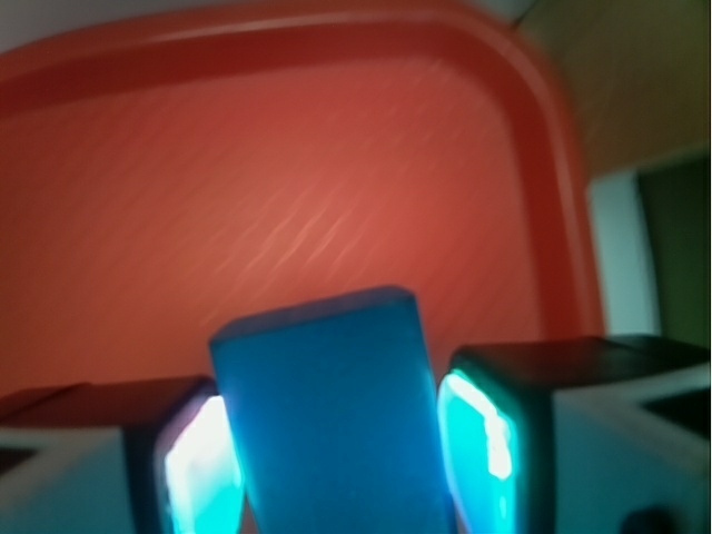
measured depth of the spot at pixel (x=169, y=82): 13.0 cm.
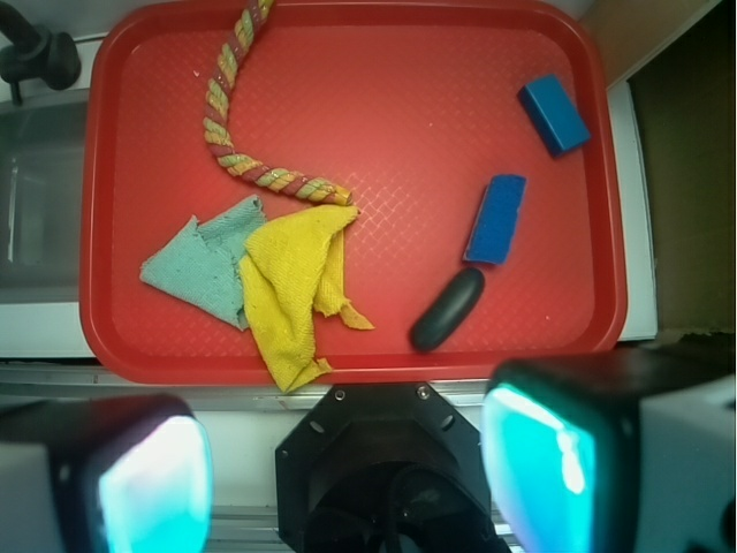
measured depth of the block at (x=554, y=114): 28.4 cm.
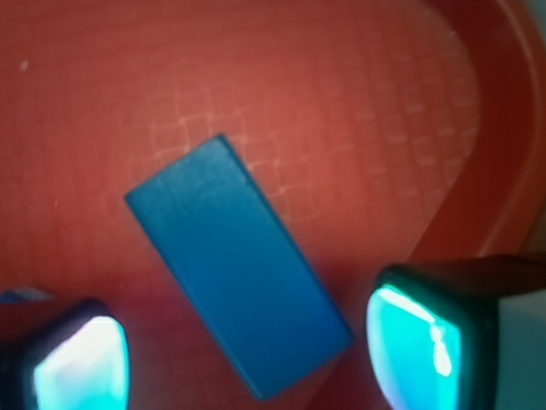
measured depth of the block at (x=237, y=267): 7.8 cm.
